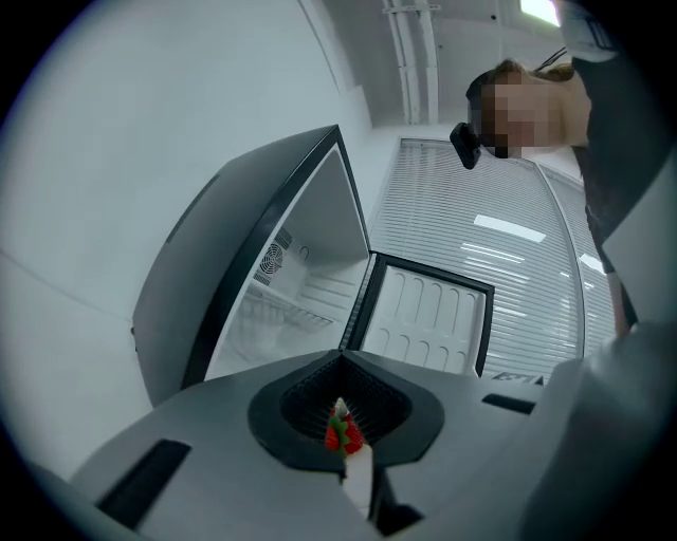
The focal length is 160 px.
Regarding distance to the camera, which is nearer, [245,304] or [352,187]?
[352,187]

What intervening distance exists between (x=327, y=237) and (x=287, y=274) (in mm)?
170

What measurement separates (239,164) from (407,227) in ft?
2.157

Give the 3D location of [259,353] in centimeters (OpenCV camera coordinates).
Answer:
(-22.3, 23.1, 39.9)

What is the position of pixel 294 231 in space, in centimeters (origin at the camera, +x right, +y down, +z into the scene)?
(-13.4, -12.4, 47.1)

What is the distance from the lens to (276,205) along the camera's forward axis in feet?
0.494

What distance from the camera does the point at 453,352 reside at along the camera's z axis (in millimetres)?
372

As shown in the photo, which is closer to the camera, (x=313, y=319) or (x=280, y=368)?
(x=280, y=368)

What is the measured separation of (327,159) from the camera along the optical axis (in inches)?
9.32

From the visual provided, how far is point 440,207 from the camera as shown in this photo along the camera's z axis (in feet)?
2.179

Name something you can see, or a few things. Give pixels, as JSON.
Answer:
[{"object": "strawberries", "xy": [342, 430]}]

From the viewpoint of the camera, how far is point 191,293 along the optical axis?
0.125 m

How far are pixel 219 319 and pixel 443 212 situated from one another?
2.832ft

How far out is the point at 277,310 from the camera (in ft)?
1.586

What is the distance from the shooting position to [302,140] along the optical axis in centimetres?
20.4

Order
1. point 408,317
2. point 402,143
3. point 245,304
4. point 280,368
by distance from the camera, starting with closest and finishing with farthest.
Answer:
1. point 280,368
2. point 245,304
3. point 408,317
4. point 402,143

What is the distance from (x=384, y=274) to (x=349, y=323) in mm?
188

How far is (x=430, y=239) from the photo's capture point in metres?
0.617
